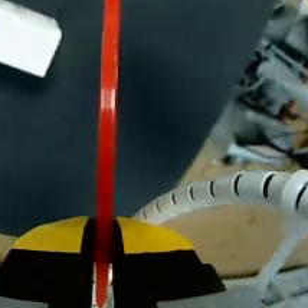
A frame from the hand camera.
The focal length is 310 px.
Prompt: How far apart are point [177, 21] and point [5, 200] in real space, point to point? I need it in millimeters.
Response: 495 mm

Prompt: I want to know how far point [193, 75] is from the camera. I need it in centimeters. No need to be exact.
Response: I'd say 58 cm.

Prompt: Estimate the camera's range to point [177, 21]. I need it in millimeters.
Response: About 503 mm.

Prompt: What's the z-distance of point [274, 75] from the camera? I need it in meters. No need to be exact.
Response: 1.33 m from the camera.

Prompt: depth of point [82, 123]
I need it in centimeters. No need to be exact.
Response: Point [82, 123] sits about 55 cm away.

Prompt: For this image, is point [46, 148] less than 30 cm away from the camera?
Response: no

